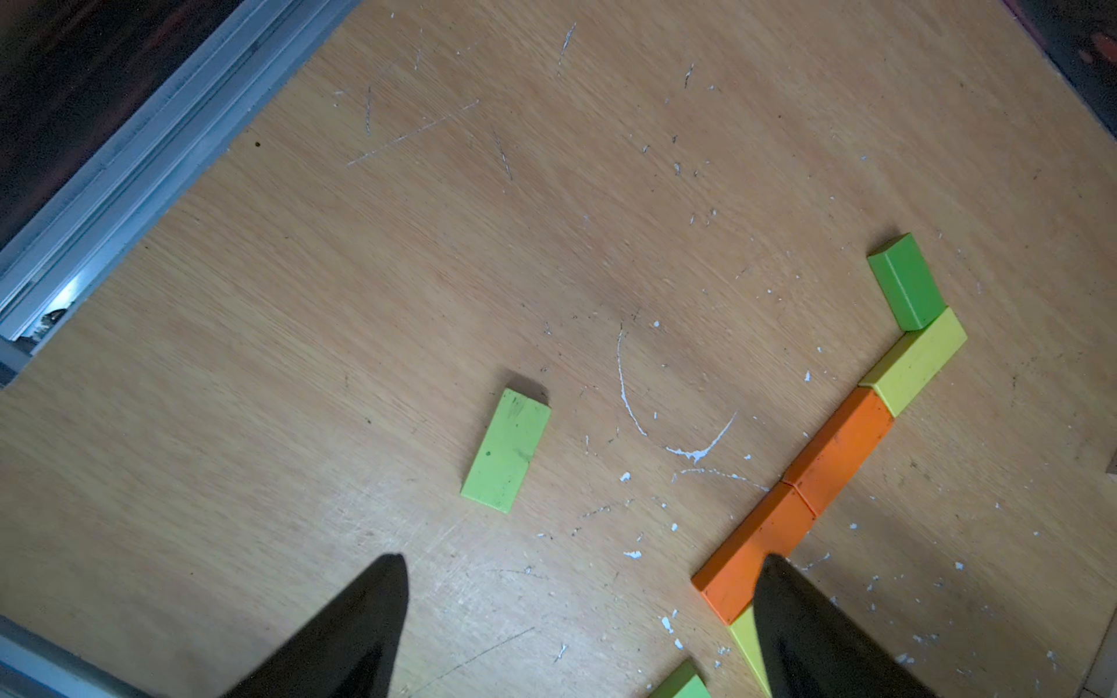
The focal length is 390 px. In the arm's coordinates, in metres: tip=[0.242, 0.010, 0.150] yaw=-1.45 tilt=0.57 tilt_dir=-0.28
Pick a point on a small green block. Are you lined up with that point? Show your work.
Small green block: at (513, 434)
Spot straight below the gripper: (514, 460)
Offset right in the image ≈ 0.000 m
Offset up in the image ≈ 0.013 m
Image right, in the arm's axes = (cos(yaw), sin(yaw)) = (cos(-1.45), sin(-1.45)) = (0.121, -0.993)
Image up, in the arm's axes = (-sin(yaw), cos(yaw)) = (0.993, 0.121)
Move = offset right * image right + offset up * image up = 0.000 * (0.121, -0.993) + 0.013 * (0.993, 0.121) = (0.013, 0.002) m
Target = tip + move = (0.242, 0.010) + (0.013, 0.002) = (0.255, 0.012) m
Length of the move = sqrt(0.013^2 + 0.002^2) = 0.013 m
Lined up (within 0.02 m)? 0.013 < 0.02, so yes
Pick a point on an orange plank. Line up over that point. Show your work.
Orange plank: at (777, 524)
Spot straight below the gripper: (514, 460)
Offset right in the image ≈ 0.172 m
Offset up in the image ≈ -0.047 m
Image right, in the arm's axes = (cos(yaw), sin(yaw)) = (cos(-1.45), sin(-1.45)) = (0.121, -0.993)
Image up, in the arm's axes = (-sin(yaw), cos(yaw)) = (0.993, 0.121)
Move = offset right * image right + offset up * image up = 0.172 * (0.121, -0.993) + (-0.047) * (0.993, 0.121) = (-0.026, -0.176) m
Target = tip + move = (0.242, 0.010) + (-0.026, -0.176) = (0.216, -0.166) m
Length of the move = sqrt((-0.026)^2 + (-0.176)^2) = 0.178 m
Lined up already (within 0.02 m)? 0.178 >= 0.02, so no
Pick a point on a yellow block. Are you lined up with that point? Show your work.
Yellow block: at (925, 347)
Spot straight below the gripper: (514, 460)
Offset right in the image ≈ 0.301 m
Offset up in the image ≈ 0.063 m
Image right, in the arm's axes = (cos(yaw), sin(yaw)) = (cos(-1.45), sin(-1.45)) = (0.121, -0.993)
Image up, in the arm's axes = (-sin(yaw), cos(yaw)) = (0.993, 0.121)
Move = offset right * image right + offset up * image up = 0.301 * (0.121, -0.993) + 0.063 * (0.993, 0.121) = (0.099, -0.291) m
Target = tip + move = (0.242, 0.010) + (0.099, -0.291) = (0.341, -0.281) m
Length of the move = sqrt(0.099^2 + (-0.291)^2) = 0.307 m
Lined up (within 0.02 m)? 0.307 >= 0.02, so no
